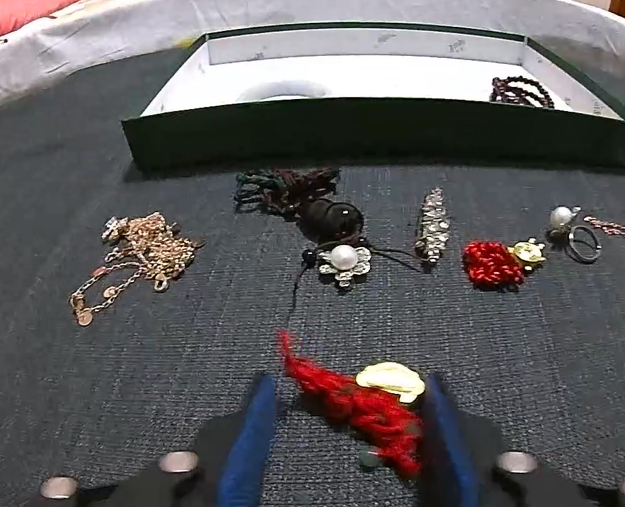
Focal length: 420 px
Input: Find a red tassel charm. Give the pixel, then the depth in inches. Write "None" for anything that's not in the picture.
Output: x=357, y=402, 5 inches
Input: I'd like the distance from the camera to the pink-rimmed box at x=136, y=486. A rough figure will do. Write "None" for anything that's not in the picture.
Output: None
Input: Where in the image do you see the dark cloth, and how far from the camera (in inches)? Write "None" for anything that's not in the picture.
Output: x=620, y=386, 4 inches
